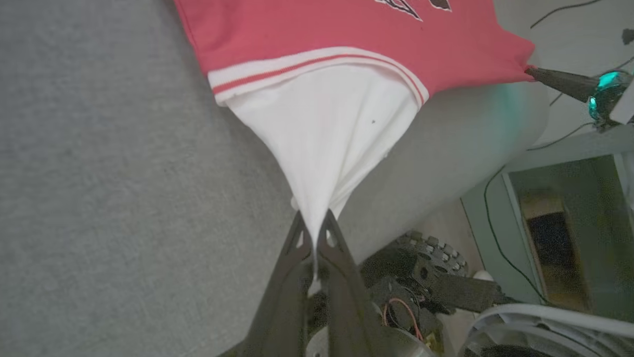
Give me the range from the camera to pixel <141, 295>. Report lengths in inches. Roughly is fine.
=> 5 in
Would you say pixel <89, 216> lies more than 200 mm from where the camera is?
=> no
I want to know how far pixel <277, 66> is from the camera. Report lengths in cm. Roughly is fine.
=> 15 cm
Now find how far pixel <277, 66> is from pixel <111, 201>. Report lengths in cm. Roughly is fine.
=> 11 cm
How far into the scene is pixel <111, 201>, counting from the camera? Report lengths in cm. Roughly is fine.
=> 12 cm
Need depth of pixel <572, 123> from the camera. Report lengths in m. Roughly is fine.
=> 0.67 m
